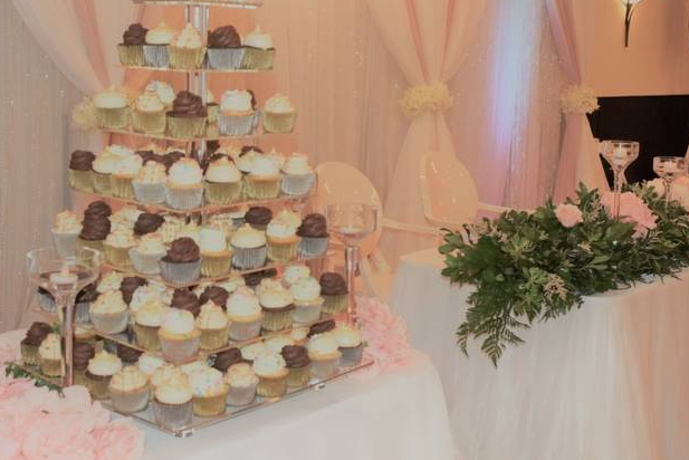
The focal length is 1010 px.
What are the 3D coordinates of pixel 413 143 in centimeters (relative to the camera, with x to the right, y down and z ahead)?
(40, -50, 589)

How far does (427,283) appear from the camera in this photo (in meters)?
3.37

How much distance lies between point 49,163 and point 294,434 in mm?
2801

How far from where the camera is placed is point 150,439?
5.82 feet

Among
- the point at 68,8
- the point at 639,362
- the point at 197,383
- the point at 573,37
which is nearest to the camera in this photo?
the point at 197,383

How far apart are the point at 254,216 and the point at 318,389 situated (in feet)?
1.23

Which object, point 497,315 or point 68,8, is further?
point 68,8

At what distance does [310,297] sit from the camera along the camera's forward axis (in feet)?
6.64

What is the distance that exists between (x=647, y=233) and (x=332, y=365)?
1569 mm

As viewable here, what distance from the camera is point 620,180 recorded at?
11.0ft

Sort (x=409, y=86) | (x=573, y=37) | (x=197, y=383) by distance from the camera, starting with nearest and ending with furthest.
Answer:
(x=197, y=383)
(x=409, y=86)
(x=573, y=37)

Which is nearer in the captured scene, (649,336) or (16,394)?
(16,394)

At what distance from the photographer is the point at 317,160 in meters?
5.52

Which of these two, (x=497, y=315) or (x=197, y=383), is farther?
(x=497, y=315)

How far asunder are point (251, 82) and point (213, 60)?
3.17 m

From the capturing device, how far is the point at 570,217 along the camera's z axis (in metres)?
3.03

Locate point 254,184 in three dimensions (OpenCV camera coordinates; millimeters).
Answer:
(-181, -90, 2024)

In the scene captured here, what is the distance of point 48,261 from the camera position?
1786 mm

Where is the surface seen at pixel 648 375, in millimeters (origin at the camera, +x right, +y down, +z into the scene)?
(903, 433, 3008)

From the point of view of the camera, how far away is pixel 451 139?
627 centimetres

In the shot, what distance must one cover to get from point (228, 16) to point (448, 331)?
223 cm

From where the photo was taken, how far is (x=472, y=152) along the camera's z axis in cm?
668

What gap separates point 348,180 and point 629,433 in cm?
195
